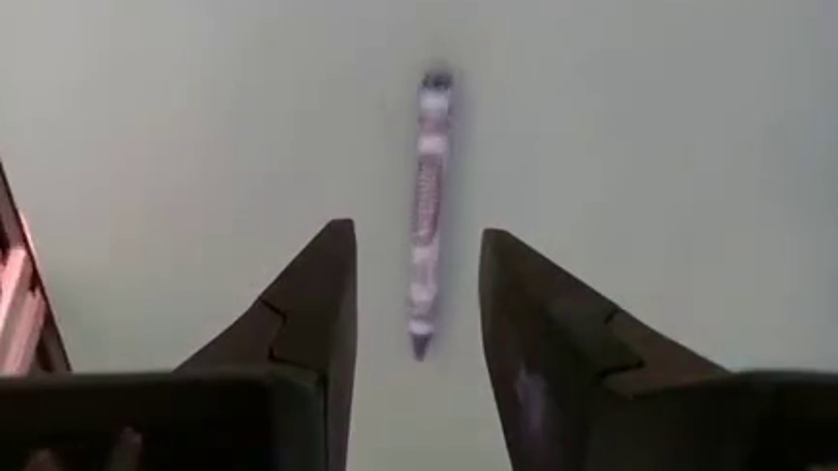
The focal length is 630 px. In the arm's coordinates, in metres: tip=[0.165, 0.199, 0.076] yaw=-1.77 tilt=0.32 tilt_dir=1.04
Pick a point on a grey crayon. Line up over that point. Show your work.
Grey crayon: pixel (425, 208)
Where the gripper would land: (484, 153)
Gap right in the image ≈ -0.016 m
Gap up in the image ≈ -0.017 m
Image right, in the arm's axes = (cos(yaw), sin(yaw)) = (cos(-1.77), sin(-1.77)) = (-0.198, -0.980)
Image up, in the arm's axes = (-sin(yaw), cos(yaw)) = (0.980, -0.198)
Move = gap right × image right + gap up × image up = -0.016 × (-0.198, -0.980) + (-0.017) × (0.980, -0.198) = (-0.013, 0.019) m
Target = tip + move = (0.165, 0.199) + (-0.013, 0.019) = (0.152, 0.218) m
Distance to move = √((-0.013)² + 0.019²) = 0.023 m
Lined up to begin with (within 0.02 m)? 0.023 ≥ 0.02, so no
